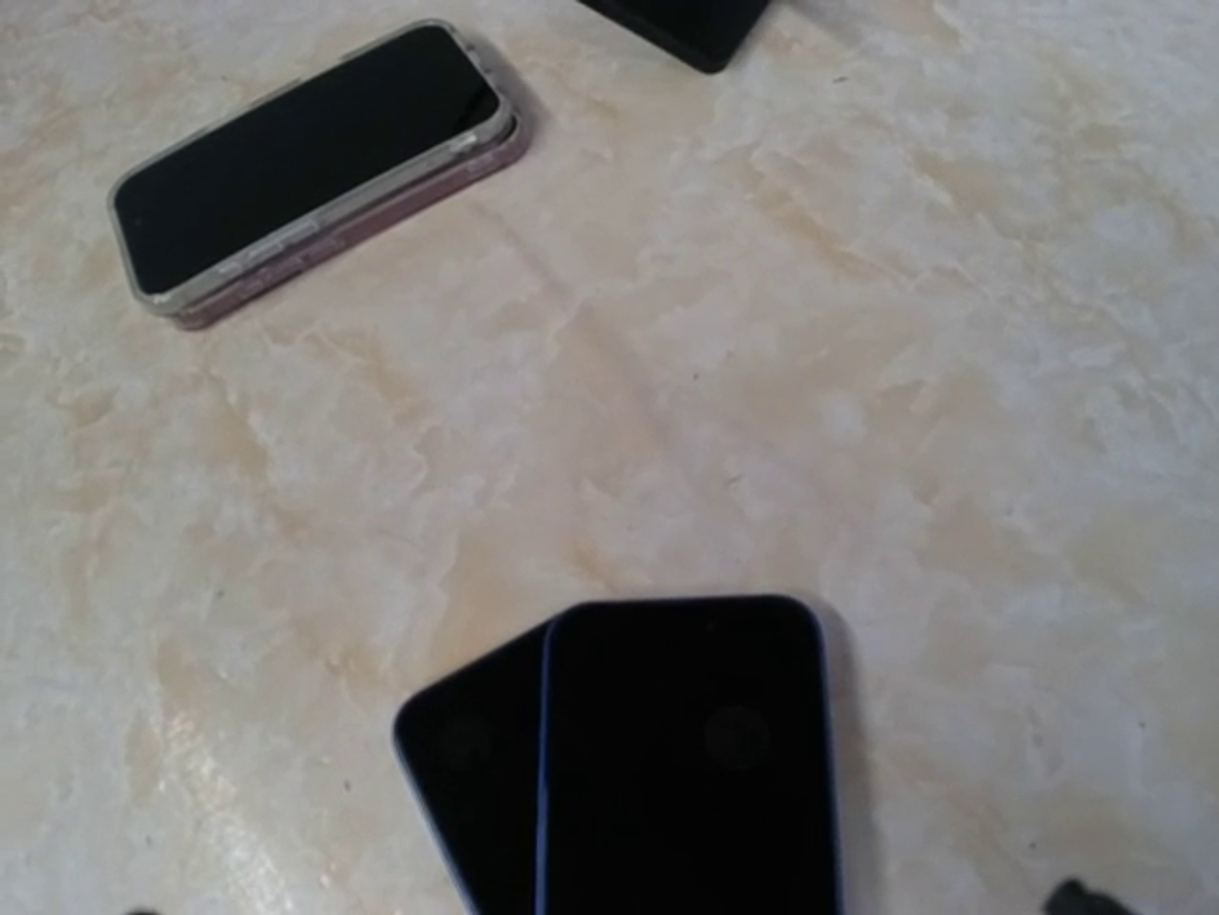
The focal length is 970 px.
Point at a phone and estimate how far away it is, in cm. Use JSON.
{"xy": [688, 776], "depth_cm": 22.5}
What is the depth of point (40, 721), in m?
0.277
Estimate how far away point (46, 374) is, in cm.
34.3
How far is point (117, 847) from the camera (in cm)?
25.5
